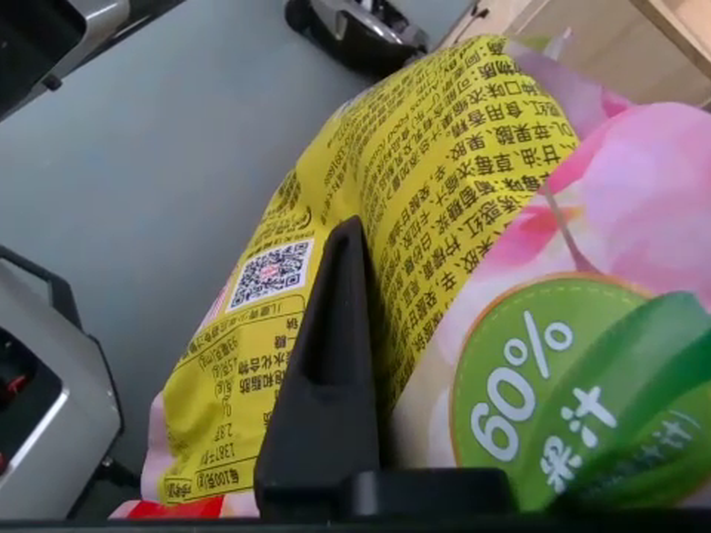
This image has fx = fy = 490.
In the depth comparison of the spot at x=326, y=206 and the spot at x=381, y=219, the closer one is the spot at x=381, y=219.
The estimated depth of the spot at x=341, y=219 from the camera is 116 mm.
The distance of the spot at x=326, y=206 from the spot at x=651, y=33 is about 777 mm.
